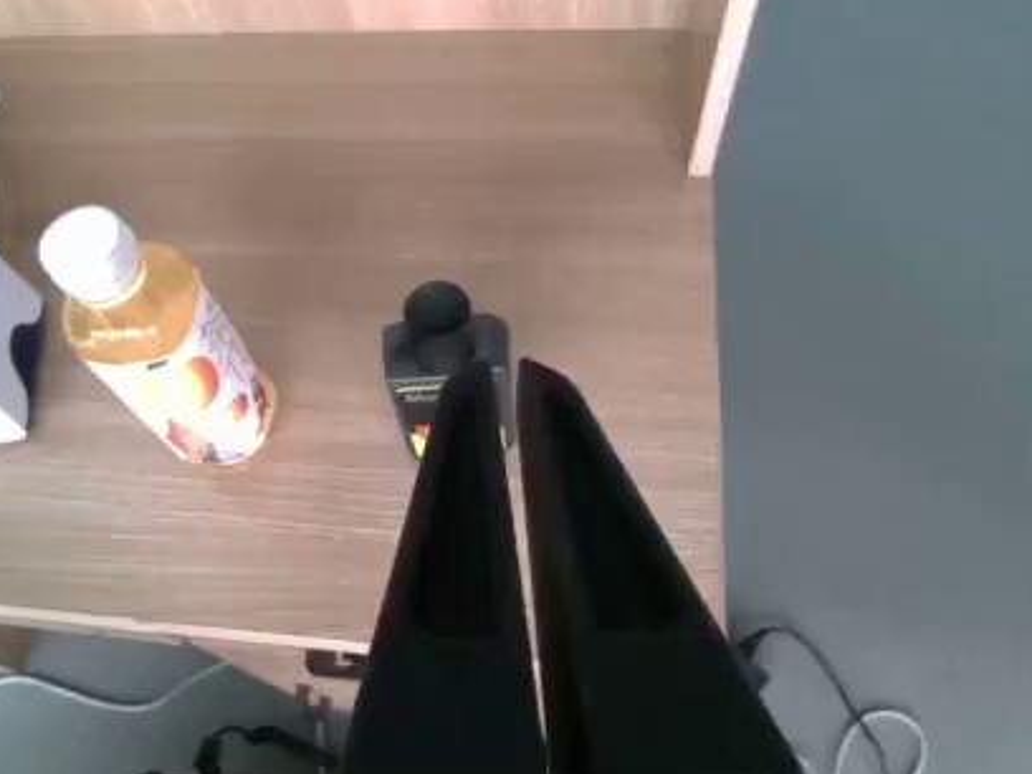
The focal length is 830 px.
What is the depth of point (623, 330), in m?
0.54
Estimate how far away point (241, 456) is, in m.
0.51
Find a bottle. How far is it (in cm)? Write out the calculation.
Position in the image: (150, 332)
Edges: (106, 384), (204, 286)
Apparent span = sqrt((204 - 106)^2 + (384 - 286)^2) = 139 px
Physical span: about 7.0 cm
Depth = focal length * physical span / apparent span = 830 * 7.0 / 139 = 41.8 cm
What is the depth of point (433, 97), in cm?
64.7
